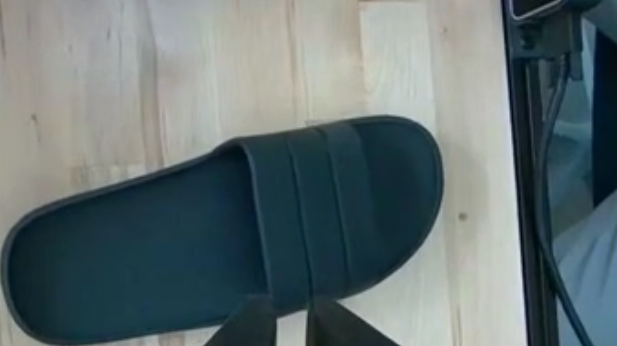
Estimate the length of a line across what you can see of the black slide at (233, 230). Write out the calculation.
Real size ~ 23.7 cm
Edges: (3, 268), (441, 196)
Size in pixels = sqrt((441 - 3)**2 + (268 - 196)**2) = 444 px
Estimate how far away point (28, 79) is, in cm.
32.0
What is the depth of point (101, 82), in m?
0.33
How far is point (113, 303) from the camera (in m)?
0.30
